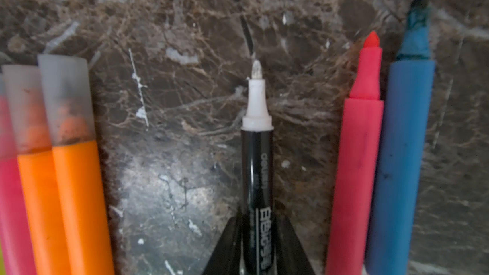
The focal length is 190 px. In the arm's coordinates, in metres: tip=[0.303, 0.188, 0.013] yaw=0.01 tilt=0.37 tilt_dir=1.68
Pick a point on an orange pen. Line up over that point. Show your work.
Orange pen: pixel (64, 72)
Spot straight below the gripper: (258, 227)
Offset right in the image ~ -0.082 m
Offset up in the image ~ 0.068 m
Image right, in the arm's axes = (cos(yaw), sin(yaw)) = (cos(0.01), sin(0.01)) = (1.000, 0.010)
Image up, in the arm's axes = (-sin(yaw), cos(yaw)) = (-0.010, 1.000)
Move = offset right * image right + offset up * image up = -0.082 * (1.000, 0.010) + 0.068 * (-0.010, 1.000) = (-0.083, 0.067) m
Target = tip + move = (0.303, 0.188) + (-0.083, 0.067) = (0.220, 0.255) m
Distance to move = sqrt((-0.083)**2 + 0.067**2) = 0.107 m
Lined up to begin with (within 0.02 m)? 0.107 >= 0.02, so no
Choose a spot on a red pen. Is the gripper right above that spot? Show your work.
Red pen: pixel (362, 112)
Spot straight below the gripper: (258, 227)
Offset right in the image ~ 0.042 m
Offset up in the image ~ 0.054 m
Image right, in the arm's axes = (cos(yaw), sin(yaw)) = (cos(0.01), sin(0.01)) = (1.000, 0.010)
Image up, in the arm's axes = (-sin(yaw), cos(yaw)) = (-0.010, 1.000)
Move = offset right * image right + offset up * image up = 0.042 * (1.000, 0.010) + 0.054 * (-0.010, 1.000) = (0.041, 0.054) m
Target = tip + move = (0.303, 0.188) + (0.041, 0.054) = (0.344, 0.242) m
Distance to move = sqrt(0.041**2 + 0.054**2) = 0.068 m
Lined up (within 0.02 m)? 0.068 >= 0.02, so no
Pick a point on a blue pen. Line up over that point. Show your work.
Blue pen: pixel (412, 69)
Spot straight below the gripper: (258, 227)
Offset right in the image ~ 0.061 m
Offset up in the image ~ 0.070 m
Image right, in the arm's axes = (cos(yaw), sin(yaw)) = (cos(0.01), sin(0.01)) = (1.000, 0.010)
Image up, in the arm's axes = (-sin(yaw), cos(yaw)) = (-0.010, 1.000)
Move = offset right * image right + offset up * image up = 0.061 * (1.000, 0.010) + 0.070 * (-0.010, 1.000) = (0.060, 0.071) m
Target = tip + move = (0.303, 0.188) + (0.060, 0.071) = (0.363, 0.259) m
Distance to move = sqrt(0.060**2 + 0.071**2) = 0.093 m
Lined up to begin with (within 0.02 m)? 0.093 >= 0.02, so no
